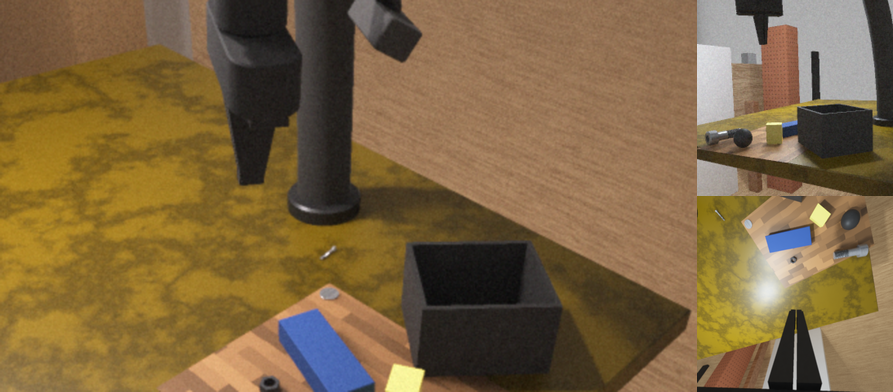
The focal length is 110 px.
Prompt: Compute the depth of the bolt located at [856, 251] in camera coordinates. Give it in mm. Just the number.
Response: 274

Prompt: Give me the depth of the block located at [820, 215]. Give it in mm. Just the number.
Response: 230

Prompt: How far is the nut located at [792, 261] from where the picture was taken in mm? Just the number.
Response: 318

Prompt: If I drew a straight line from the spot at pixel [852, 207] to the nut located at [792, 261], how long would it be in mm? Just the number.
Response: 190

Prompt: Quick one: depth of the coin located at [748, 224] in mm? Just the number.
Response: 282

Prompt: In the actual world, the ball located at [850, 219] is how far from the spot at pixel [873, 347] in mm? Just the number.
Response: 2105

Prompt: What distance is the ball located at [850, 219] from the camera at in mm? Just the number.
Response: 231

